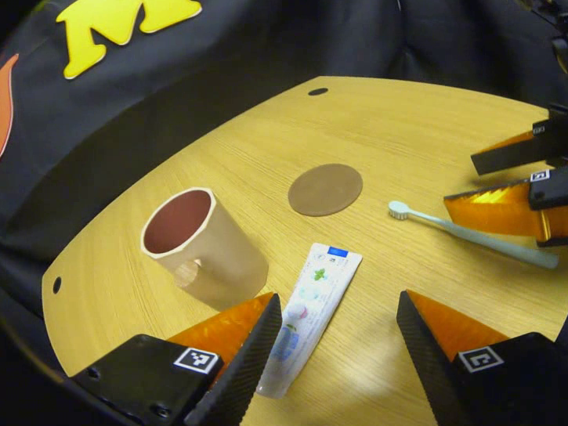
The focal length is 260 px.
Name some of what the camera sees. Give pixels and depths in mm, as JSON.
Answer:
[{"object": "toothpaste", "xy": [312, 316], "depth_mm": 178}]

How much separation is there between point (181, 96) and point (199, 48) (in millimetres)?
138

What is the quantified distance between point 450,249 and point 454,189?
0.294 ft

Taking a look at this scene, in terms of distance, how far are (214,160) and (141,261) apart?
24.3 centimetres

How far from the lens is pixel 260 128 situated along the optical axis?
495mm

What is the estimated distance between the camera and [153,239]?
7.23 inches

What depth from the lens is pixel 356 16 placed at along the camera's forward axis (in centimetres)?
46.9

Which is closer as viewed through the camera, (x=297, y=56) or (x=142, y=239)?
(x=142, y=239)

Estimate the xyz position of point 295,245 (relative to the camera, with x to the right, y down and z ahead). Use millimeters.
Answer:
(11, 36, 244)

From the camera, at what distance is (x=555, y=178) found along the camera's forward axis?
8.3 centimetres

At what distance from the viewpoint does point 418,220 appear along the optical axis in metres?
0.215

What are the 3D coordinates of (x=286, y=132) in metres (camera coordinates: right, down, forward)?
(0.000, -0.166, 0.439)

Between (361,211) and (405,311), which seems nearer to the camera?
(405,311)

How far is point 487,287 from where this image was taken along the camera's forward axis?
141mm

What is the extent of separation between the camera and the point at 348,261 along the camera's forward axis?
20.3cm

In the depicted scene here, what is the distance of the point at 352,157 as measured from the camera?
0.323 m

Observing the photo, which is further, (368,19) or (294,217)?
(368,19)

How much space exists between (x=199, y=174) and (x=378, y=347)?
1.314 feet
